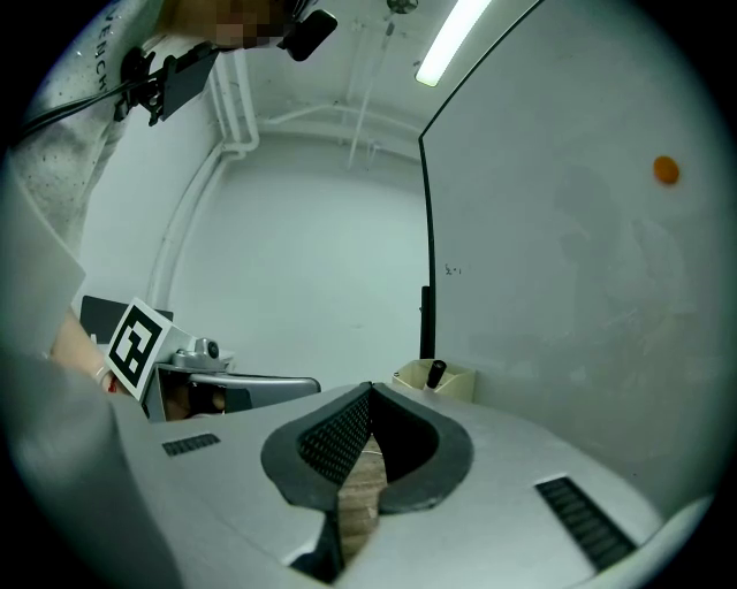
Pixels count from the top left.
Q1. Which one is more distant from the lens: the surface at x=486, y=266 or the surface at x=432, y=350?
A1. surface at x=432, y=350

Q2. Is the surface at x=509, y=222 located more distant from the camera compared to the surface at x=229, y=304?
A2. No.

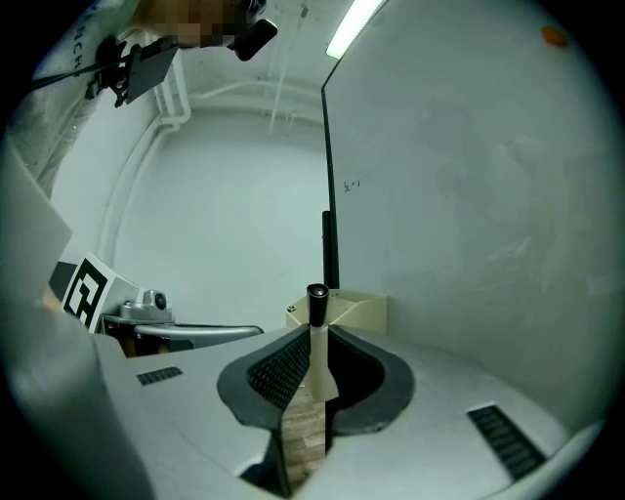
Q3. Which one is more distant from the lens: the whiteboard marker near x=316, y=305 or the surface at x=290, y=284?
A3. surface at x=290, y=284

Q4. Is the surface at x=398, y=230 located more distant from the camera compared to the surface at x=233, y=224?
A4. No.

